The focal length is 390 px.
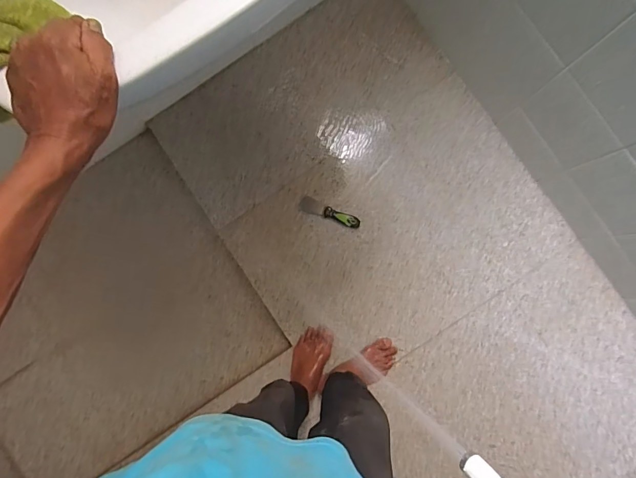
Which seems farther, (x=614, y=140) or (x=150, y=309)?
(x=150, y=309)

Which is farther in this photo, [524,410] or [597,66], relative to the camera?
[524,410]

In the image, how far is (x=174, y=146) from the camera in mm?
1169

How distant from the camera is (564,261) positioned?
110.9 cm

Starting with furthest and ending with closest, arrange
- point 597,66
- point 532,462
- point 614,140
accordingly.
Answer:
point 532,462 → point 614,140 → point 597,66

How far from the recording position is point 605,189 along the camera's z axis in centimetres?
92.0

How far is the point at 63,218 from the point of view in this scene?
119.1 cm

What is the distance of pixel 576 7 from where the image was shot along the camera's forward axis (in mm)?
721

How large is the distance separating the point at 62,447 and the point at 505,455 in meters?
1.28

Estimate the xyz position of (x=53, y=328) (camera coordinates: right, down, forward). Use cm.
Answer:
(-81.0, 27.4, 120.0)

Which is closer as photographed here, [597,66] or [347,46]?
[597,66]

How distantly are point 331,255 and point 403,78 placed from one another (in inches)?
22.13

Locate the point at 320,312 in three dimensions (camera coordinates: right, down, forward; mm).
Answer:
(7, 210, 1126)

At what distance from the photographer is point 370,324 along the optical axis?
1.13 metres

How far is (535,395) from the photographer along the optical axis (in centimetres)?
110.5

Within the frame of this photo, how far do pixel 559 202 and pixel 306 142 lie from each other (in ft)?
2.41

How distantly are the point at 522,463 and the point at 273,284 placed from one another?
33.42 inches

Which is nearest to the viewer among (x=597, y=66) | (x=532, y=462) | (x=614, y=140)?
(x=597, y=66)

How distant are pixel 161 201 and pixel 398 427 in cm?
95.2

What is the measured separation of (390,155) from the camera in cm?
115.9

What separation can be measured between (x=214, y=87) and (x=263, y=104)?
0.16m

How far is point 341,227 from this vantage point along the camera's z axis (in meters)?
1.13

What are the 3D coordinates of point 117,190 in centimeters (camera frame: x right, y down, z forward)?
(-61.3, -15.0, 119.8)
